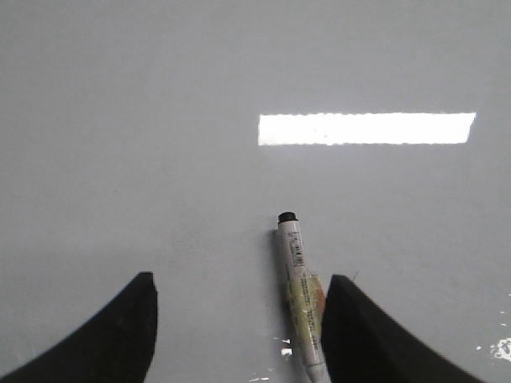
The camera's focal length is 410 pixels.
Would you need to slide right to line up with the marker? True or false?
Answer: True.
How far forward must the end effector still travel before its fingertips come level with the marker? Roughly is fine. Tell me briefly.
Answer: 6 in along the approach axis.
